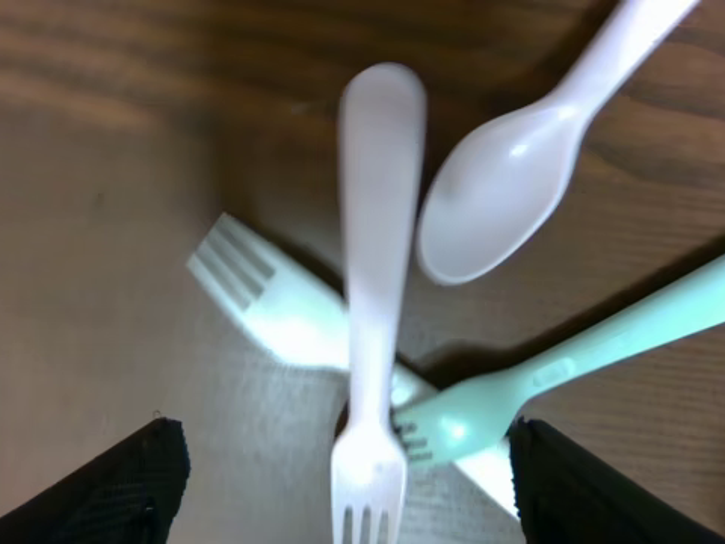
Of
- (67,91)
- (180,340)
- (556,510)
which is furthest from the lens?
(180,340)

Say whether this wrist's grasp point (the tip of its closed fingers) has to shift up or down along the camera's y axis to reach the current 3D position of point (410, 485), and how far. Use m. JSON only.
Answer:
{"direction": "down", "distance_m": 0.041}

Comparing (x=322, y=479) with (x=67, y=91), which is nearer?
(x=67, y=91)

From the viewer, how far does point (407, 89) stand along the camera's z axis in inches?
5.29

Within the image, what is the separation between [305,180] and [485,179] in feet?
0.168

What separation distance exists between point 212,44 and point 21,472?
0.159m

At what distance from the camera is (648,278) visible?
0.509 feet

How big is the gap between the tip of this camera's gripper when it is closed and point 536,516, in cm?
3.7

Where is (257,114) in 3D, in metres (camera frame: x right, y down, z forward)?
(-0.030, -0.045, 0.138)

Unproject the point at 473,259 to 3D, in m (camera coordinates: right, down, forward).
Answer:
(0.032, -0.004, 0.143)

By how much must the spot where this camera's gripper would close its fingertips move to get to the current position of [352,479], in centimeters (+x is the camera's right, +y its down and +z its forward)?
(0.2, 3.5, 6.7)

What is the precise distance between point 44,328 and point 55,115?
6.7 cm

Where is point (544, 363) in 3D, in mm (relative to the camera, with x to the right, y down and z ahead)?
(58, 29, 158)

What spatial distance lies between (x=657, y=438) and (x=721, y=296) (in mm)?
54

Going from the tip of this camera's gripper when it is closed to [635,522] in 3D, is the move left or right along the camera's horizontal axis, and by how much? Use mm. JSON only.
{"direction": "right", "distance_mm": 37}

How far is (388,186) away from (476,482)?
0.104m

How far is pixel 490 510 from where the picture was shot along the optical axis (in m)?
0.177

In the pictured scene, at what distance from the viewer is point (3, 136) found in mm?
136

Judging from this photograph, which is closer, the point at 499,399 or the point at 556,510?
the point at 556,510

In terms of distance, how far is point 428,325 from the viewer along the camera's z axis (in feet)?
0.514

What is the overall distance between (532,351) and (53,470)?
0.170m

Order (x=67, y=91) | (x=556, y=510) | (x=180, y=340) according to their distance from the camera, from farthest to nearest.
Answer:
(x=180, y=340) > (x=67, y=91) > (x=556, y=510)

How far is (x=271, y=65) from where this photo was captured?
5.29 inches

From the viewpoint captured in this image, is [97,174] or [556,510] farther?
[97,174]

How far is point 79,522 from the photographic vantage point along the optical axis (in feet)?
0.192

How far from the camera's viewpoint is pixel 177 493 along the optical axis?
9.3cm

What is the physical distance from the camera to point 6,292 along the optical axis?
0.149 m
